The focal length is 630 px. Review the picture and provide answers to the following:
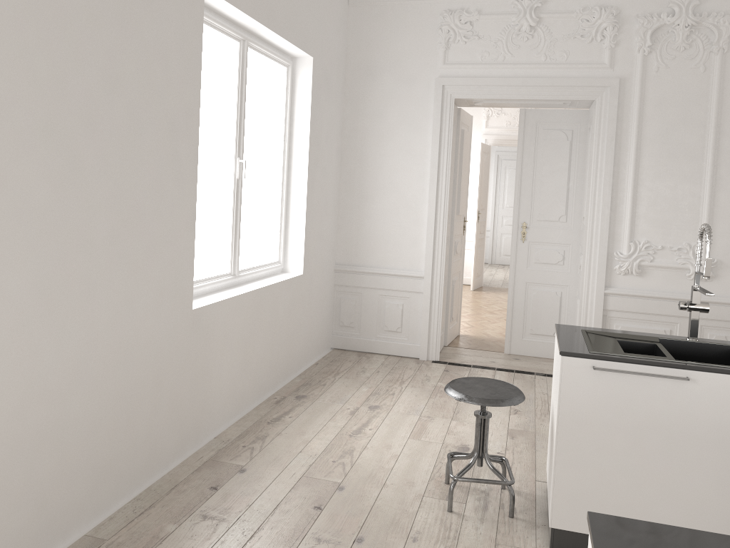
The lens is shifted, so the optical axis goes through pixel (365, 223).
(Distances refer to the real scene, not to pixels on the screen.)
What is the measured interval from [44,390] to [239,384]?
5.93 ft

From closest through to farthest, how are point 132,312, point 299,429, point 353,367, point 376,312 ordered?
point 132,312, point 299,429, point 353,367, point 376,312

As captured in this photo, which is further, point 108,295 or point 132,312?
point 132,312

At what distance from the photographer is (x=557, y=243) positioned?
6.07 m

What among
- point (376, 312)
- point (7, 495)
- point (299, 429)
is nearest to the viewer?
point (7, 495)

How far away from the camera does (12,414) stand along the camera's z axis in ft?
7.60

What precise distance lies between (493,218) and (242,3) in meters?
11.4

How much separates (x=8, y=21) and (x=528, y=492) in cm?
318

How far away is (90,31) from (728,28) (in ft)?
15.9

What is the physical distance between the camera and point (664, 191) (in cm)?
529

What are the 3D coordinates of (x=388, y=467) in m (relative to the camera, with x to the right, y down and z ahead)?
(0.13, 1.36, 3.53)

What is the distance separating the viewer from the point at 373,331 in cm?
598

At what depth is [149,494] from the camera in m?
3.09

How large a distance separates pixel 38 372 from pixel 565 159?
4.93m

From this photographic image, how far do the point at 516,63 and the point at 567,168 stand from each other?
1.16 meters

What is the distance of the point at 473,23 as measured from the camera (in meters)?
5.65

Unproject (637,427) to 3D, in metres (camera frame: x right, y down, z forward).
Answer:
(1.15, 0.86, 2.66)

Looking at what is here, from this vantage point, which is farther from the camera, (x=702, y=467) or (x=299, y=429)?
(x=299, y=429)

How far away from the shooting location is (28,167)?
231cm

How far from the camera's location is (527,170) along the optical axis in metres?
6.12

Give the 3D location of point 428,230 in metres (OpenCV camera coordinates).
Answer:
(0.58, 0.06, 5.78)

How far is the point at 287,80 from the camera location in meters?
5.09

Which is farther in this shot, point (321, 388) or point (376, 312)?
point (376, 312)
